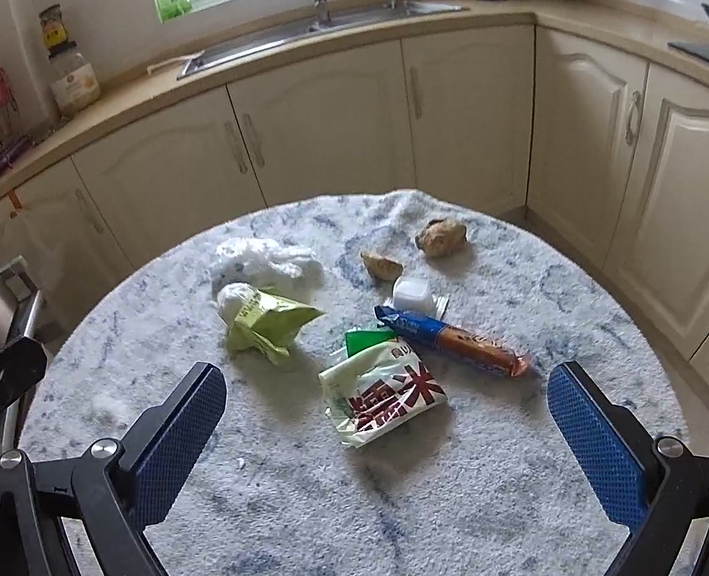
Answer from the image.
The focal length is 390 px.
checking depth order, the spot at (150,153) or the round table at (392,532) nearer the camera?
The round table at (392,532)
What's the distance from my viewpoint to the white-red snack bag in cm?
24.1 centimeters
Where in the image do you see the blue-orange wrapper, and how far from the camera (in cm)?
(452,339), 25.5 centimeters
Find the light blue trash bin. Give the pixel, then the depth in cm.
I can't answer that: there isn't a light blue trash bin in the photo.
